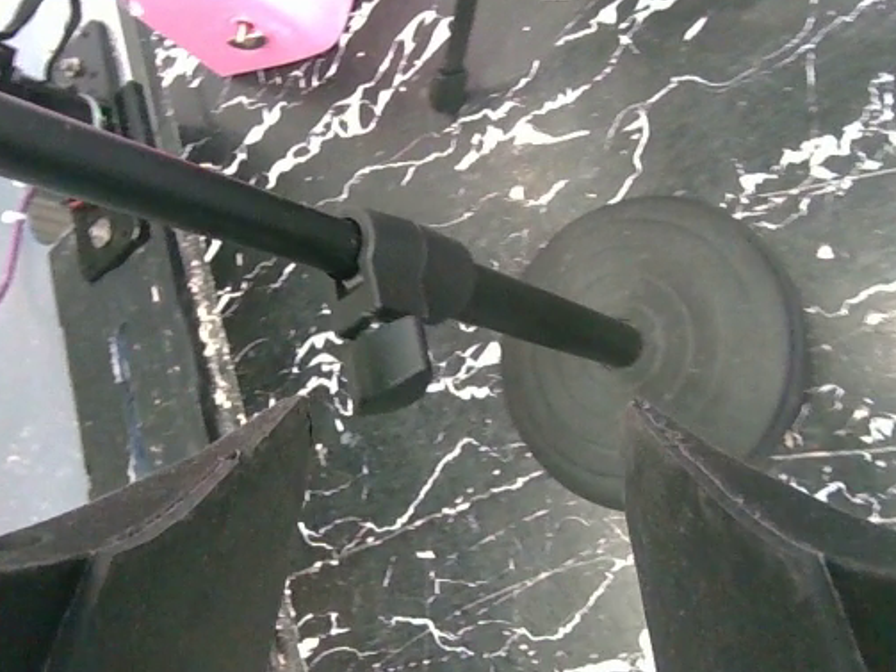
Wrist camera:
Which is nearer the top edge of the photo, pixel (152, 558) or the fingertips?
The fingertips are nearer the top of the photo than pixel (152, 558).
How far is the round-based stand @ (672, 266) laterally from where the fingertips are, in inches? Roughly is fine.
3 inches right.
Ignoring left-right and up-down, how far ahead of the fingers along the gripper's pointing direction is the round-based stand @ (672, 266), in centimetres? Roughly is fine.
It's 10 centimetres.
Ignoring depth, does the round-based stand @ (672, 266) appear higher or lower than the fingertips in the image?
The round-based stand @ (672, 266) is higher in the image.
